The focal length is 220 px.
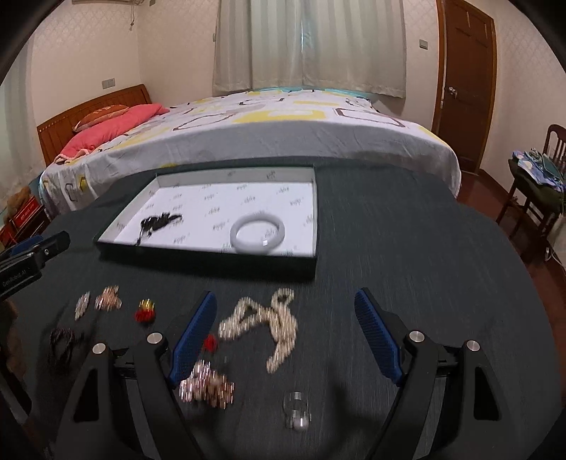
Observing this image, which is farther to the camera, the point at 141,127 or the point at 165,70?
the point at 165,70

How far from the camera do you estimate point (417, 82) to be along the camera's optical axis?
4.225 ft

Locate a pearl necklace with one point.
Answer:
[271, 322]

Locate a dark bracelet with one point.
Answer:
(64,341)

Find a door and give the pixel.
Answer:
(462, 84)

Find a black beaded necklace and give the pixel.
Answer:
(155, 222)

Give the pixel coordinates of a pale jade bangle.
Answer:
(258, 233)

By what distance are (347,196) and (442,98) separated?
2.06 metres

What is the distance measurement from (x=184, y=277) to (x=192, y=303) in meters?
0.04

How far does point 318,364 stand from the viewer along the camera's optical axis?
0.506 ft

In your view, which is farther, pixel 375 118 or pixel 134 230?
pixel 375 118

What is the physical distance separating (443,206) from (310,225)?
0.26 metres

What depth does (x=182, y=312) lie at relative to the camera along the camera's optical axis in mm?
193

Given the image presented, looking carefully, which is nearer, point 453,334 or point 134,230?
point 453,334

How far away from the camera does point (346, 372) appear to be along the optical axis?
0.480 ft

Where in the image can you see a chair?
(539, 192)

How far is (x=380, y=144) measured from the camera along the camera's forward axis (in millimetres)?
464

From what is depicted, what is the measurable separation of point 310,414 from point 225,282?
155 mm

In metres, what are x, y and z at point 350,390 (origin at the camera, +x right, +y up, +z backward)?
(0.051, -0.121, -0.134)

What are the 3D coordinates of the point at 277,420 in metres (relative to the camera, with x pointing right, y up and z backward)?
(-0.006, -0.138, -0.119)

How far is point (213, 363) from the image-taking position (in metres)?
0.15

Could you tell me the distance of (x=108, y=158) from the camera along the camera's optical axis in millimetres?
570

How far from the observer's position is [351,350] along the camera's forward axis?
0.16 m
